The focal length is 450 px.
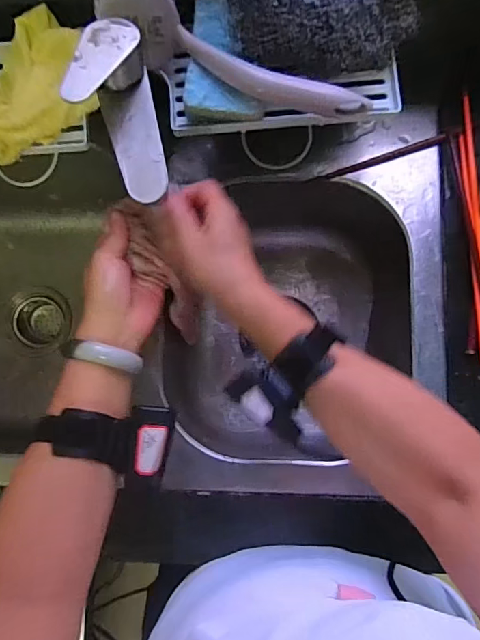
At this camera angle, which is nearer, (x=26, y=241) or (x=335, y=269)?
(x=335, y=269)

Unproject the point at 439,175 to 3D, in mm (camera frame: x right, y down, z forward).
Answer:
(212, -152, 494)

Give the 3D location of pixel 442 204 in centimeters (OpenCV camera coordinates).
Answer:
(21.4, -12.0, 48.8)

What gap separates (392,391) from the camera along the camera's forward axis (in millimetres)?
313

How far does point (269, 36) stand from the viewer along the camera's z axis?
15.32 inches

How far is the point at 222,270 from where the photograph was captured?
366 millimetres

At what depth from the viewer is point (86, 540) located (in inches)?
12.32

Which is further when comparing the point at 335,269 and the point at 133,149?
the point at 335,269

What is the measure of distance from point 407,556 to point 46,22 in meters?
0.588

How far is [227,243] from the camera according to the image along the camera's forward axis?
1.246 ft

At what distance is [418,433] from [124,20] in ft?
1.280

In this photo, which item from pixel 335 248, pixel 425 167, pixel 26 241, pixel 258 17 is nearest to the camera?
pixel 258 17

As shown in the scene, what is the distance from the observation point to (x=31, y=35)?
43.4 centimetres

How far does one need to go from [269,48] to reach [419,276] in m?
0.256

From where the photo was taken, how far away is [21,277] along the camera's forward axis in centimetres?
74.0

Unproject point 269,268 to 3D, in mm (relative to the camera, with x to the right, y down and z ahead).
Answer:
(42, -72, 652)

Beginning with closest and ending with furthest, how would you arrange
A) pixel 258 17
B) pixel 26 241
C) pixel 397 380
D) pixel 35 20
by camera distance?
pixel 397 380 → pixel 258 17 → pixel 35 20 → pixel 26 241

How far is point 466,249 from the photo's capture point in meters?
0.468

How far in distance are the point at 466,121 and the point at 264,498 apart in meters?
0.444

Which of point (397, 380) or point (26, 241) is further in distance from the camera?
point (26, 241)

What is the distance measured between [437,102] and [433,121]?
0.019 m

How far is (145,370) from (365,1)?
0.379 metres

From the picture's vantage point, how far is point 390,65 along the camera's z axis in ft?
1.413
